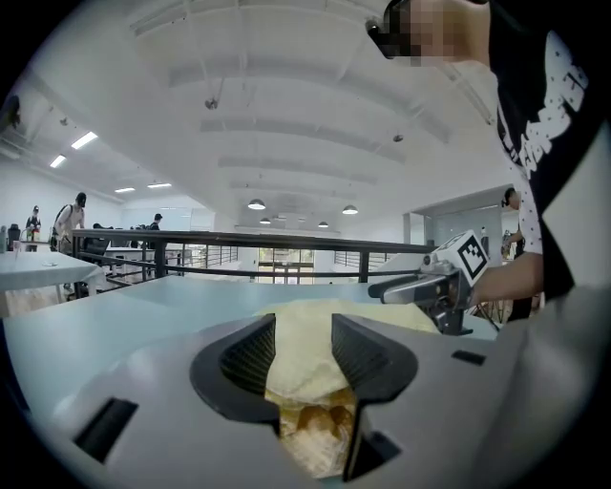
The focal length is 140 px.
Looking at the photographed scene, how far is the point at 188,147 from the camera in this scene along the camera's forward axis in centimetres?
242.6

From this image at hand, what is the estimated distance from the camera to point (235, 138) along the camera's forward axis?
304.6 centimetres

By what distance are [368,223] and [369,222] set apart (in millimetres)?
139

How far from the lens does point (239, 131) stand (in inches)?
111.18

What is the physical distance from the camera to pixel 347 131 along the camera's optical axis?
2890 mm

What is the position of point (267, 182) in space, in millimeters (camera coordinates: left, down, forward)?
(1397, -2407, 5256)

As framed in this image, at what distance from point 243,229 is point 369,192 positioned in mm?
6069

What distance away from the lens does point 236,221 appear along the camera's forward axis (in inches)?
269.24

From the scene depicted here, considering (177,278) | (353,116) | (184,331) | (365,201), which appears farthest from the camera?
(365,201)

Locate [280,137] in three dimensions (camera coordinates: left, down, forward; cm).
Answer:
(60.0, -273.8, 314.4)

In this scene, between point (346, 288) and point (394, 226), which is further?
point (394, 226)

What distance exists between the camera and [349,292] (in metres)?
0.722

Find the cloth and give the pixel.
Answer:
(315, 334)

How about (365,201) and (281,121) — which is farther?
(365,201)

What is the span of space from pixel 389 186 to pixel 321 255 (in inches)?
176.29

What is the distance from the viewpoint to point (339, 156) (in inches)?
150.57

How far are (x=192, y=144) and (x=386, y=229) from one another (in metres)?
6.308

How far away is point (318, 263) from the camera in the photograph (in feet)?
24.244
